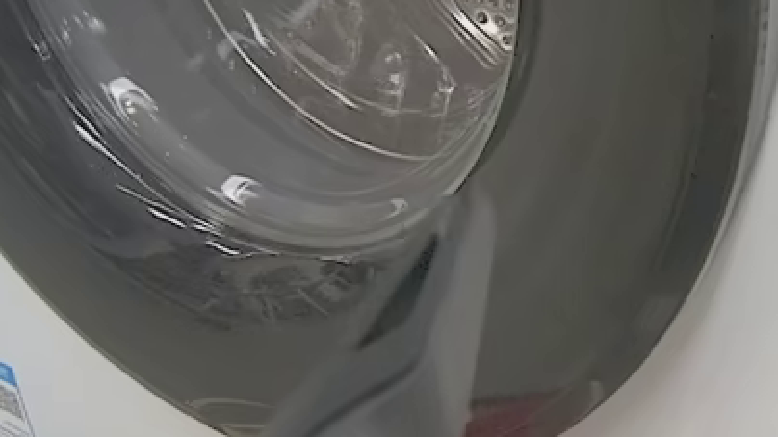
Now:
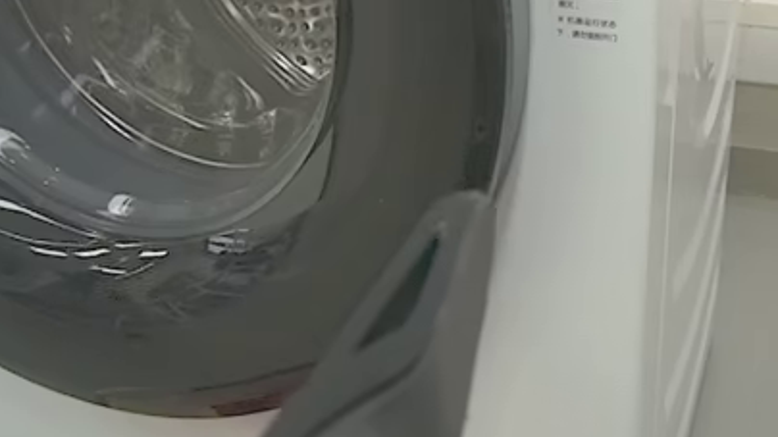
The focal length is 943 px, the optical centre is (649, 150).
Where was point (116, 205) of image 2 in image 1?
[232, 187]
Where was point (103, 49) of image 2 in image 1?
[259, 0]
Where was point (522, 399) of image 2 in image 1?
out of view
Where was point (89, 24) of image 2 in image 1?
out of view
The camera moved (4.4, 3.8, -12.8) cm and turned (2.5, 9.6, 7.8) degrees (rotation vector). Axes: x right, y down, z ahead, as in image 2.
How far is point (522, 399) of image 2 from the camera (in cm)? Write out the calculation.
In image 1: out of view, so can't triangulate
Depth by eye ≈ 53.2 cm
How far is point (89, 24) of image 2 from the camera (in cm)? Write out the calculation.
In image 1: out of view, so can't triangulate
Depth by eye ≈ 55.3 cm
